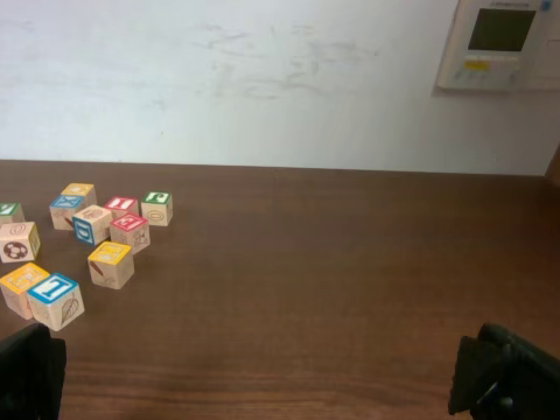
| measured fingertip distance to the red-faced cube located at [128, 228] | 32 cm. |
| the blue-faced cube located at [55, 301] from gripper fingertips | 25 cm. |
| forward gap from the jaw tips along the gripper's pointing direction to the green-faced cube located at [156, 204] | 33 cm. |
| lateral move to align with the green-faced cube located at [156, 204] | Left by 10 cm. |
